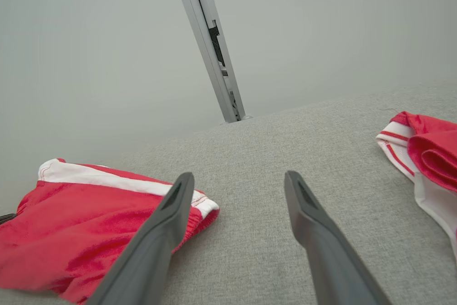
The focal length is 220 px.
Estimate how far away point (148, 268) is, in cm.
6.3
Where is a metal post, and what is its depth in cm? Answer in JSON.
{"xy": [213, 54], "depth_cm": 58.9}
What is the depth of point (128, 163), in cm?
35.4
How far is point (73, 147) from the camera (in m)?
0.746
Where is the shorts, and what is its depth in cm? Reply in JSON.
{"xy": [73, 223], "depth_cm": 21.1}
